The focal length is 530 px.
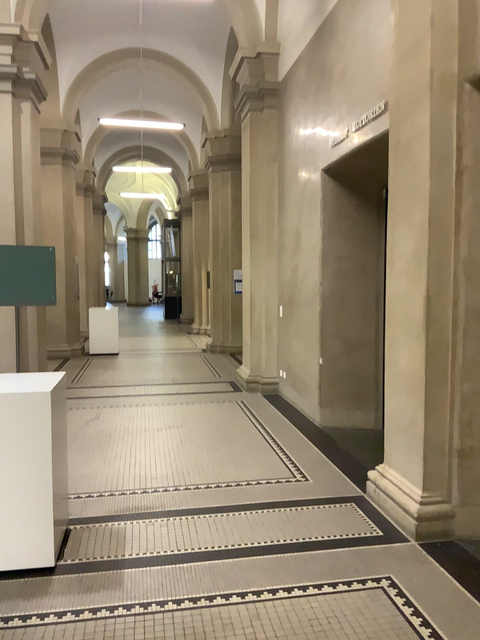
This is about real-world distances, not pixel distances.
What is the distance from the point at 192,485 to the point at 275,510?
74 cm

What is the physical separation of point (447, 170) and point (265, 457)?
2779 millimetres

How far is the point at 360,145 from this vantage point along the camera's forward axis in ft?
15.0

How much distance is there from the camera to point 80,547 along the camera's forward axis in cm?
315

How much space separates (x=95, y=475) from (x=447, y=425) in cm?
270

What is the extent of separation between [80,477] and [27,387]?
1568 millimetres

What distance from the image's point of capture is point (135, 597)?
2666 mm

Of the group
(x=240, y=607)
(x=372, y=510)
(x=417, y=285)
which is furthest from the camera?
(x=372, y=510)

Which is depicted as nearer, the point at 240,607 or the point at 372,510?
the point at 240,607

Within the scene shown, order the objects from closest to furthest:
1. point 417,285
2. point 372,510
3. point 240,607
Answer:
point 240,607
point 417,285
point 372,510

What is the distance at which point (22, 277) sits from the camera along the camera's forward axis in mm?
3600

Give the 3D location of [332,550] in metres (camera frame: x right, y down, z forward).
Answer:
(0.55, 1.38, 3.11)

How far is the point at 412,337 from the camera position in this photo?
11.4ft

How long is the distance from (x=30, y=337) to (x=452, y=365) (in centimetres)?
277

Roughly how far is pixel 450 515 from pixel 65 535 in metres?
2.39

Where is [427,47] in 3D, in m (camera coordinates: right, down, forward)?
(1.14, -1.60, 3.21)

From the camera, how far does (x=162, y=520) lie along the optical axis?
11.5ft

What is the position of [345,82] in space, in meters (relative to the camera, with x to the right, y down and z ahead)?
(0.93, -2.02, 4.68)

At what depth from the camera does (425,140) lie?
129 inches

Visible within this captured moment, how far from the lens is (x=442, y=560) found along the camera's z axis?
3.03 metres

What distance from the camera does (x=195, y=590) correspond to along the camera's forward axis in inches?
107

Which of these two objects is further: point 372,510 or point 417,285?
point 372,510
